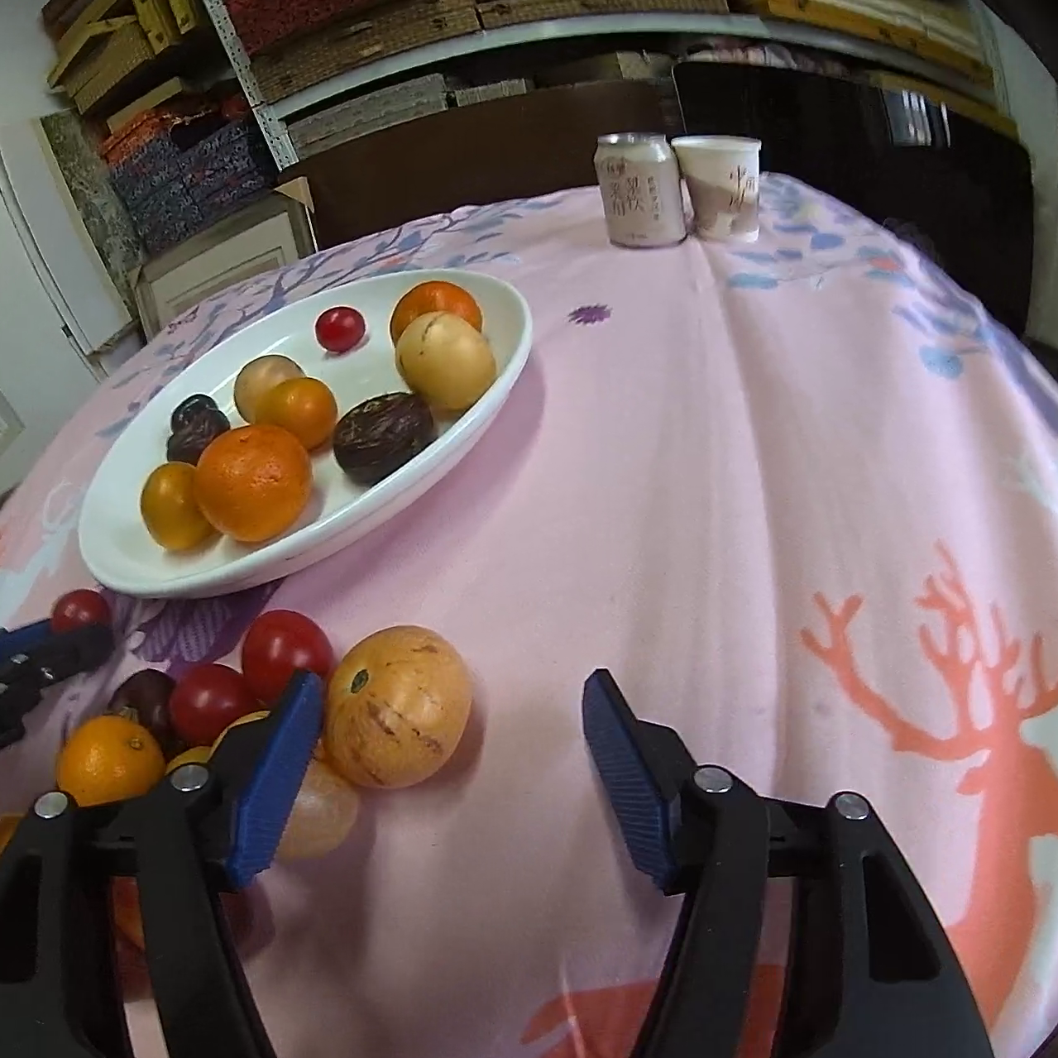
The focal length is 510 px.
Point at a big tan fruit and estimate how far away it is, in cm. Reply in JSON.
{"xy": [399, 696], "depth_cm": 11.0}
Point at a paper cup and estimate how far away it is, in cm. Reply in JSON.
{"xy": [720, 169], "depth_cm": 25.3}
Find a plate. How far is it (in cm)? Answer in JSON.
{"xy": [122, 557], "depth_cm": 20.4}
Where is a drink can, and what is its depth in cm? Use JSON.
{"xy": [638, 169], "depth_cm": 27.2}
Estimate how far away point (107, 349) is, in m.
1.177
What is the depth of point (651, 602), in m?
0.140
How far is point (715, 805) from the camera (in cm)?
6.3
